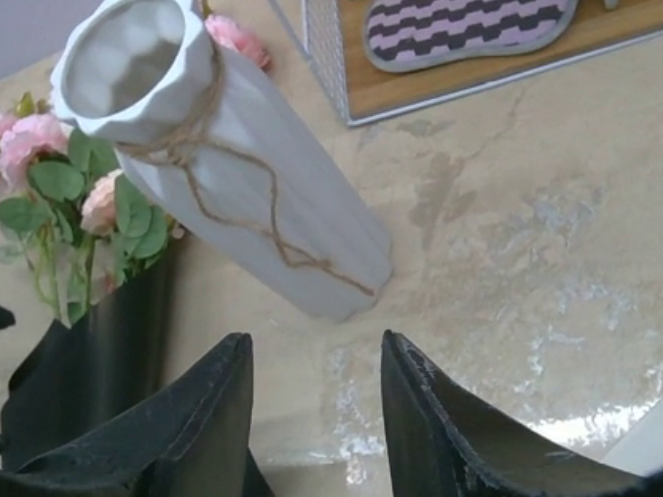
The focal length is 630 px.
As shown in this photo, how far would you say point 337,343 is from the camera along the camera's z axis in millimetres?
424

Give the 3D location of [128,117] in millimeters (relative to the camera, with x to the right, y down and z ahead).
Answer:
(-75, -48, 230)

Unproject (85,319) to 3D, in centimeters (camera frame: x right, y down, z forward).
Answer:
(-17.4, 5.0, 43.8)

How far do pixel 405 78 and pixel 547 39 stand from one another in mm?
101

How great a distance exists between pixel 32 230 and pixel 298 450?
0.999 ft

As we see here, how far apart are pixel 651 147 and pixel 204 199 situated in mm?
285

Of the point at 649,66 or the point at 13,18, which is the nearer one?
the point at 649,66

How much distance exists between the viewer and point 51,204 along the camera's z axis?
517mm

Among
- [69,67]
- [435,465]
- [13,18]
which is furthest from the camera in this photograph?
[13,18]

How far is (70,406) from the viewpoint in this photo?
1.375ft

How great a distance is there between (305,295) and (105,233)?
196 millimetres

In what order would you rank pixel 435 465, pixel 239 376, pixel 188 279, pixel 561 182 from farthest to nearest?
pixel 188 279 > pixel 561 182 > pixel 239 376 > pixel 435 465

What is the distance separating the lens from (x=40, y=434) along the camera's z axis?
41.5 cm

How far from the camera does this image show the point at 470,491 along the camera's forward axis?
0.062 m

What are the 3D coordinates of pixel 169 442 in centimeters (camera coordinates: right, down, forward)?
(-2.1, 2.5, 8.1)

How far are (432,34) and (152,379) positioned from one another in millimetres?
318

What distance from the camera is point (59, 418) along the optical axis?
1.365 feet

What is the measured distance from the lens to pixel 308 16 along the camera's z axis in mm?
448

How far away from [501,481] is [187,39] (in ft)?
0.687

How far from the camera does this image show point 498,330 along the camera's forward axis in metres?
0.386

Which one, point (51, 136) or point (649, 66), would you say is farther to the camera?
point (51, 136)

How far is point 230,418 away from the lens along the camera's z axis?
113 mm

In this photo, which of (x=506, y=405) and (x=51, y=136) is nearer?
(x=506, y=405)
